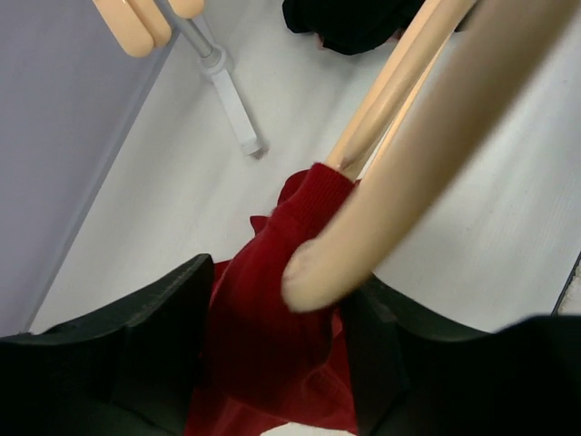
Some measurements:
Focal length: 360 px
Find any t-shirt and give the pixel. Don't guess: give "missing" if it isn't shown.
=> (264, 345)
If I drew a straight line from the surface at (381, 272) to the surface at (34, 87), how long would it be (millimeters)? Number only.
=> 562
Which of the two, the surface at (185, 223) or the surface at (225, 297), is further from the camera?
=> surface at (185, 223)
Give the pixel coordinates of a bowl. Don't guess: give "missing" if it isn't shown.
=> missing
